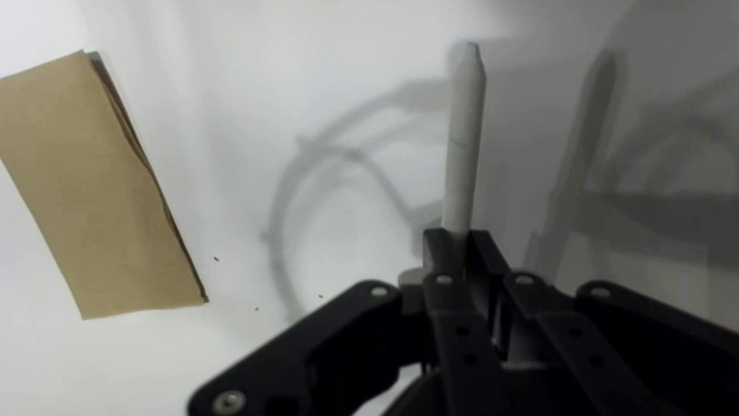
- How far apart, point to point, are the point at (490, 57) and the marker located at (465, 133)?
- 7.9 centimeters.
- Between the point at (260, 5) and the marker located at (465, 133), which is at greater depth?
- The point at (260, 5).
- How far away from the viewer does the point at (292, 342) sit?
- 10.1 centimeters.
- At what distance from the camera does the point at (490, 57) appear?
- 21.1 centimeters.
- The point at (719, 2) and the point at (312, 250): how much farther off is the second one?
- 8.4 centimeters.
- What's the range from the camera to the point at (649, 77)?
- 20.1 centimeters.
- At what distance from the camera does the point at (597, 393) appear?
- 7.8 centimeters.
